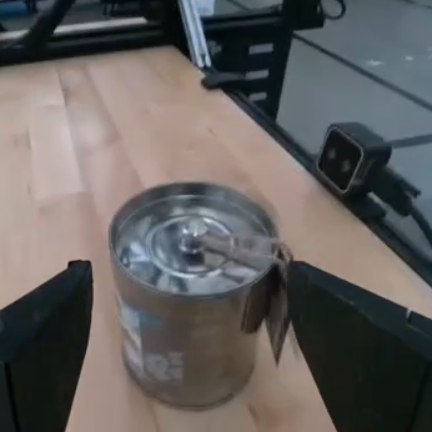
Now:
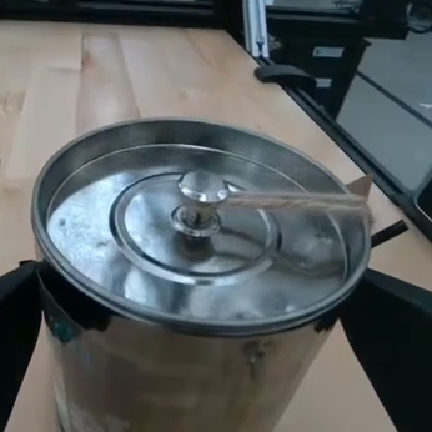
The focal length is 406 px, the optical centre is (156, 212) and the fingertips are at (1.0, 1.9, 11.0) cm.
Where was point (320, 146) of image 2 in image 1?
[258, 140]
